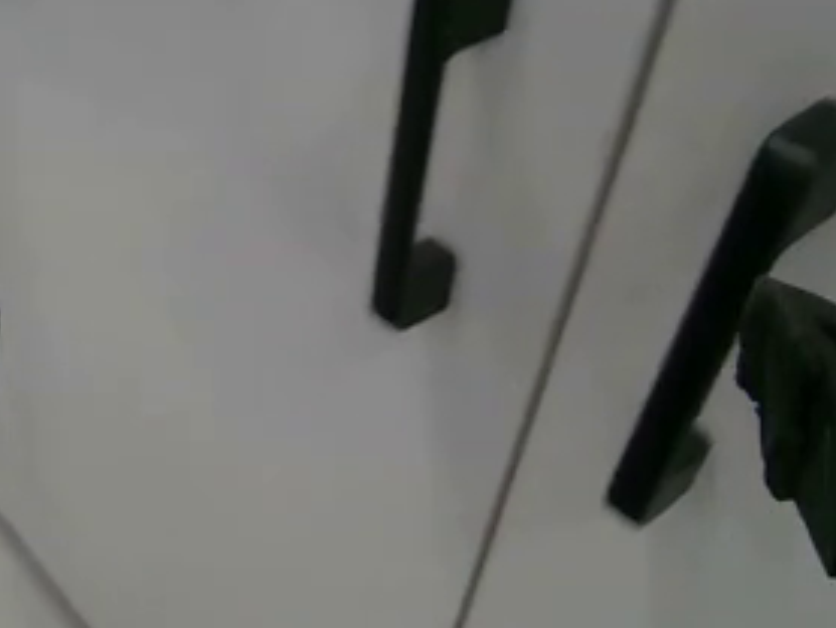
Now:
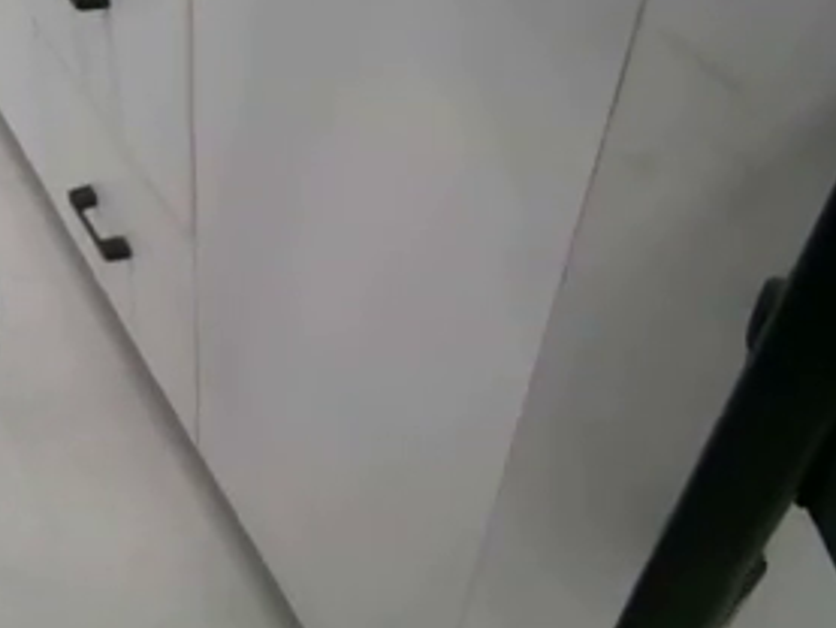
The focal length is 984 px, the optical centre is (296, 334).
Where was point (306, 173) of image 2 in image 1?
[70, 279]
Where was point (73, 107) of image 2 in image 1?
out of view
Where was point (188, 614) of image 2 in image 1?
out of view
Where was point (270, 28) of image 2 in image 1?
[12, 141]
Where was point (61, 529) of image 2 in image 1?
out of view
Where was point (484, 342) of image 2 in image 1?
[258, 447]
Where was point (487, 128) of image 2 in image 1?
[228, 259]
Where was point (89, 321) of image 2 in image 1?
out of view
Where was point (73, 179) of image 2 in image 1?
out of view
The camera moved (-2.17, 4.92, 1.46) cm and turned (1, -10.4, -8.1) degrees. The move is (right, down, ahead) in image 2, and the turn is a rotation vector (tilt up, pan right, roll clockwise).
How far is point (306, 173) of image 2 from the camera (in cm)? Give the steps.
Same point in image 1: (70, 279)
Lens distortion: small
With the camera's turn undone = (70, 279) rotated by (-1, 10.4, 8.1) degrees = (260, 279)
Parallax in y = 279 - 173 = 106 px
Pixels from centre = 279 - 334 = -55 px
Depth = (focal length * move down - pixels from centre * move ahead) / parallax = (984 * 4.92 - (-55) * 1.46) / 106 = (4841.28 - (-80.3)) / 106 = 4921.58 / 106 = 46.4 cm
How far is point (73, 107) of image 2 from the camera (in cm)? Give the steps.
Same point in image 1: out of view, so can't triangulate
Estimated depth ~ 84.2 cm
